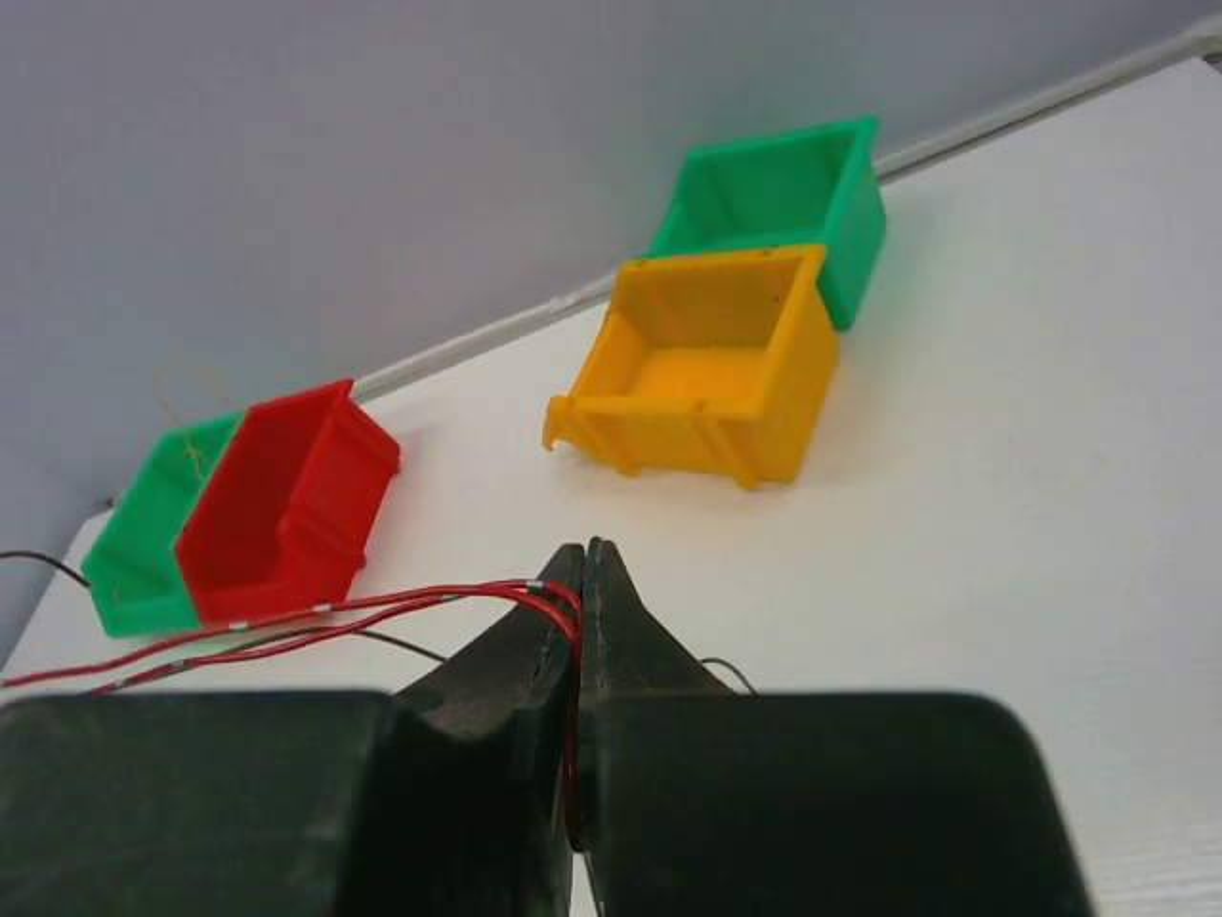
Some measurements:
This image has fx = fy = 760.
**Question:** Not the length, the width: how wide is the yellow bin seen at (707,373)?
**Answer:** Maybe 16.1 centimetres.

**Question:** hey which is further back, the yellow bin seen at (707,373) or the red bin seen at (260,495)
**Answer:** The red bin is the farther one.

